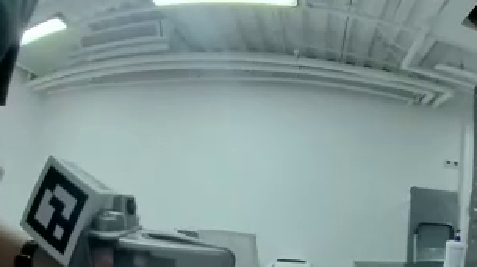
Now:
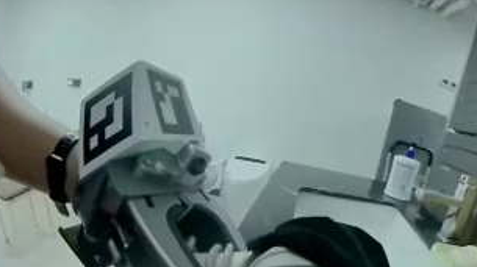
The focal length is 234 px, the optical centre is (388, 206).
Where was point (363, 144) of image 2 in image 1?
[390, 231]
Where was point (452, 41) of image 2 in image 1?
[446, 127]
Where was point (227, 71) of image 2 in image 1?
[260, 182]
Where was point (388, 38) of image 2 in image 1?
[393, 136]
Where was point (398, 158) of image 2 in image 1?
[450, 243]
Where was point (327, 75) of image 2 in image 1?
[348, 177]
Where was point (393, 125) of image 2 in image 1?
[413, 210]
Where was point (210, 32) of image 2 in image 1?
[240, 149]
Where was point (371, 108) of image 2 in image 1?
[391, 199]
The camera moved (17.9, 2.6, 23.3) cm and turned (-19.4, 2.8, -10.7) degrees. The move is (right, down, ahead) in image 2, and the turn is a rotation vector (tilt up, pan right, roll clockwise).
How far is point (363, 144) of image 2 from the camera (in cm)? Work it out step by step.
Match in image 1: (390, 231)
Lens distortion: small
With the camera's turn undone = (390, 231) rotated by (19.4, -2.8, 10.7) degrees = (381, 150)
Shift in x = 381 − 363 = 18 px
Pixels from centre = 381 − 388 = -7 px
Depth = (focal length × move right − pixels from centre × move ahead) ÷ shift = (234 × 17.9 − (-7) × 23.3) ÷ 18 = (4188.6 − (-163.1)) ÷ 18 = 4351.7 ÷ 18 = 241.8 cm
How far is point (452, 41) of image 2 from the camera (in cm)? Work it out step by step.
Match in image 1: (446, 127)
Lens distortion: too large to triangulate
Depth ≈ 234.1 cm
